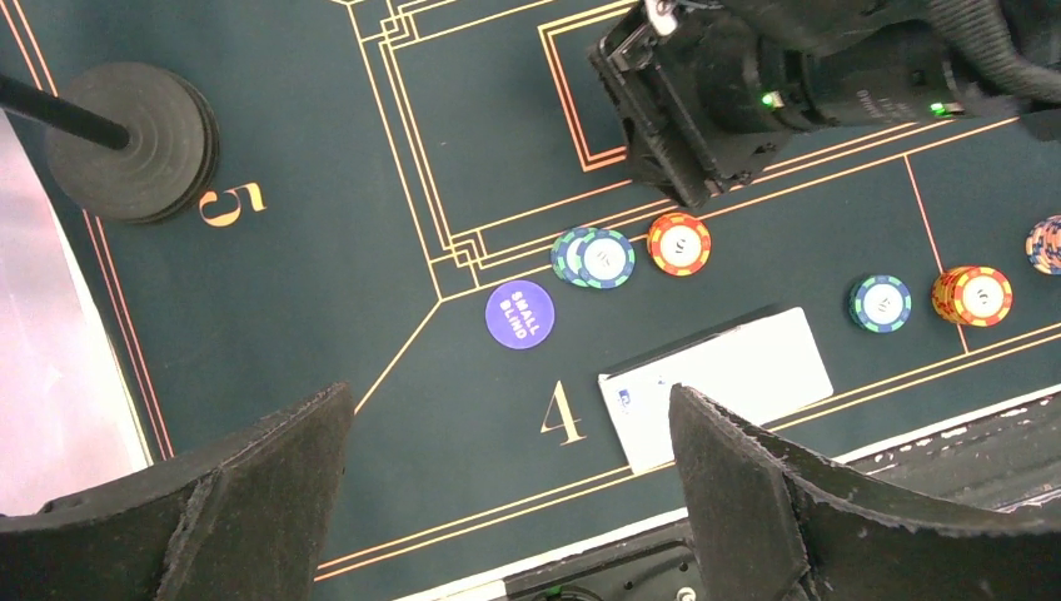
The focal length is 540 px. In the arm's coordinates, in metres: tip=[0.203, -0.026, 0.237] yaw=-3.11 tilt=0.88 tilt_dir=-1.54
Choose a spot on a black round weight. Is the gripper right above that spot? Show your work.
Black round weight: at (130, 184)
Spot straight below the gripper: (524, 351)
Offset right in the picture ≈ -0.262 m
Offset up in the picture ≈ 0.109 m
Picture right, in the arm's axes = (cos(yaw), sin(yaw)) = (cos(-3.11), sin(-3.11)) = (-1.000, -0.032)
Picture up, in the arm's axes = (-sin(yaw), cos(yaw)) = (0.032, -1.000)
Move = offset right × picture right + offset up × picture up = -0.262 × (-1.000, -0.032) + 0.109 × (0.032, -1.000) = (0.265, -0.101) m
Target = tip + move = (0.203, -0.026) + (0.265, -0.101) = (0.468, -0.127) m
Distance to move = √(0.265² + (-0.101)²) = 0.284 m
Lined up (within 0.02 m)? 0.284 ≥ 0.02, so no
